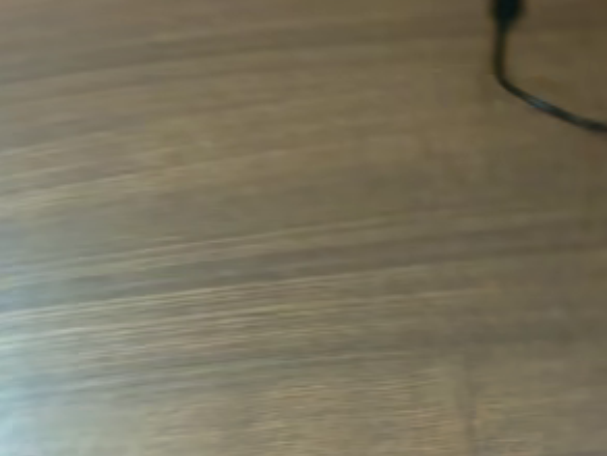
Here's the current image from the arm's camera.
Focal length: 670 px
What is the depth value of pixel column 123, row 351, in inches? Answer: 13.0 in.
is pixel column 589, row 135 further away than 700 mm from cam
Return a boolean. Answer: False
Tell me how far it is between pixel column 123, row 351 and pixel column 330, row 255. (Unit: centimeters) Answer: 11.4 cm.
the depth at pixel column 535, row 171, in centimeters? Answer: 34.2 cm.
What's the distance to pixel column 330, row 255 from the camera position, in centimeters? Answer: 33.7 cm.
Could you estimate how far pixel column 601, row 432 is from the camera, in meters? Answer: 0.304 m.
